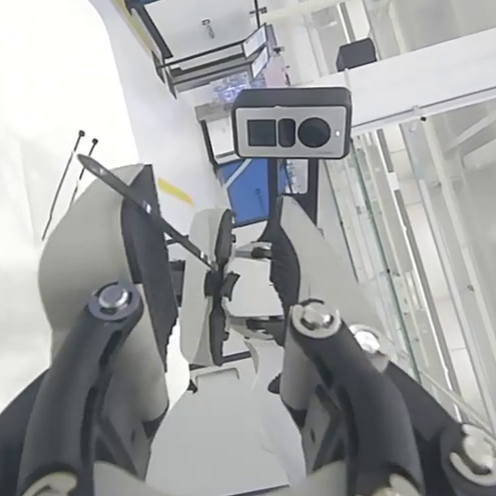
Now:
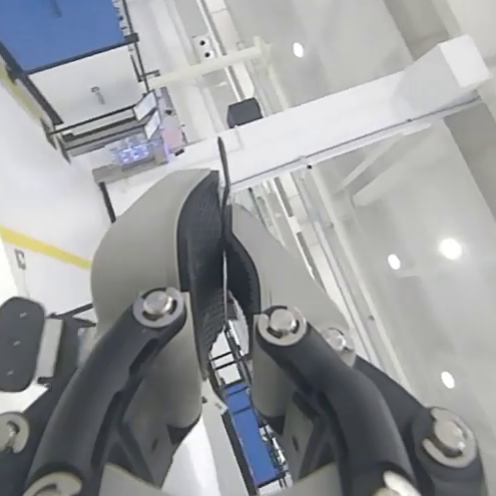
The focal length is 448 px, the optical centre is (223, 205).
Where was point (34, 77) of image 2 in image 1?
[149, 7]
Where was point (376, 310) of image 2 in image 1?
[476, 280]
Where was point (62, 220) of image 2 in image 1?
[166, 154]
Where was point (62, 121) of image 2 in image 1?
[171, 55]
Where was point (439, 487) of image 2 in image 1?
on the gripper
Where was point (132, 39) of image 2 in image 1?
out of view
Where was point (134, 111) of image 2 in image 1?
[243, 47]
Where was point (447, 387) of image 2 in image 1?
out of view
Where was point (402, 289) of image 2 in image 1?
out of view
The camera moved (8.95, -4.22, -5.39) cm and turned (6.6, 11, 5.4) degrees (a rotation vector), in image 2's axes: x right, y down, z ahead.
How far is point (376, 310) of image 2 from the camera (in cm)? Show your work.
Same point in image 1: (476, 280)
Lens distortion: small
Without the rotation = (476, 280) rotated by (-6.6, -11, -5.4) degrees = (384, 307)
Shift in x = 384 − 376 = 8 px, too small to triangulate
Estimated depth ≈ 550.0 cm
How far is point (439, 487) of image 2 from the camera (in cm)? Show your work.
Same point in image 1: it moves with the camera, so can't triangulate
Estimated depth ≈ 6.6 cm
